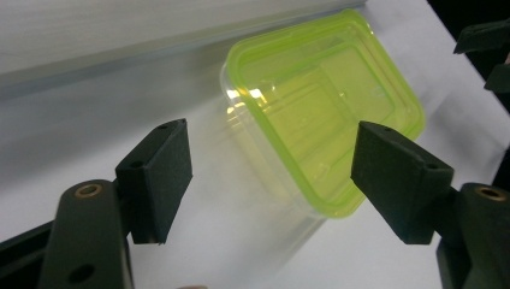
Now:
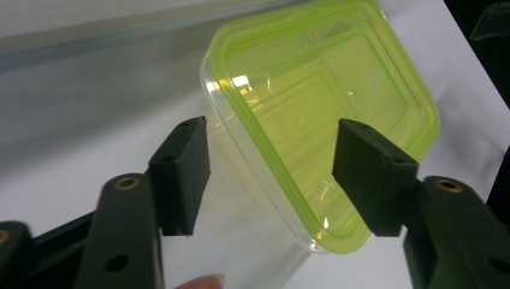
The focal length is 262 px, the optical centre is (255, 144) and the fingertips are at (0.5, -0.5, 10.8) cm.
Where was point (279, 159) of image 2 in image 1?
[287, 151]
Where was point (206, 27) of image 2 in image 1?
[222, 44]
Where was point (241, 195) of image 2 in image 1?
[251, 181]
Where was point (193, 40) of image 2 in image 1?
[211, 55]
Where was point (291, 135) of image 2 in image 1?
[296, 132]
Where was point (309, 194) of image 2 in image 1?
[313, 180]
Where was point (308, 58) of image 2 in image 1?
[307, 68]
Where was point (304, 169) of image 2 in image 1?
[309, 160]
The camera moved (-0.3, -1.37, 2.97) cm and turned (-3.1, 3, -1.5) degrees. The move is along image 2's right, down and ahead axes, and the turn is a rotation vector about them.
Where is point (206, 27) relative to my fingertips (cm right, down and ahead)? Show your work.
In image 1: (222, 44)
Lens distortion: small
Corrected for the turn = (222, 44) rotated by (3.1, -3, 1.5) degrees = (210, 25)
Shift in x = 210 - 206 = 4 px, too small to triangulate
Depth: about 16.4 cm
Right of the camera = (x - centre x) * depth / focal length = (206 - 255) * 16.4 / 262 = -3.1 cm
Down from the camera = (y - centre y) * depth / focal length = (27 - 144) * 16.4 / 262 = -7.3 cm
Offset = (right, down, depth) - fingertips = (-3.1, -7.3, 16.4) - (0.5, -0.5, 10.8) = (-3.6, -6.8, 5.6) cm
Between the fingers? no
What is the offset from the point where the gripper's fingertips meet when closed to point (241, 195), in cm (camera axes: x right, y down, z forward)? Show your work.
In image 1: (251, 181)
Lens distortion: small
Corrected for the turn = (251, 181) rotated by (3.1, -3, 1.5) degrees = (237, 166)
Shift in y = 166 - 195 = -29 px
Pixels from centre = 166 - 144 = 22 px
Depth = (focal length * move down - pixels from centre * move ahead) / shift = (262 * (-1.37) - 22 * 2.97) / (-29) = (-358.94 - 65.34) / (-29) = -424.28 / (-29) = 14.6 cm
Right of the camera = (x - centre x) * depth / focal length = (241 - 255) * 14.6 / 262 = -0.8 cm
Down from the camera = (y - centre y) * depth / focal length = (195 - 144) * 14.6 / 262 = 2.8 cm
Offset = (right, down, depth) - fingertips = (-0.8, 2.8, 14.6) - (0.5, -0.5, 10.8) = (-1.3, 3.3, 3.8) cm
Between the fingers? no
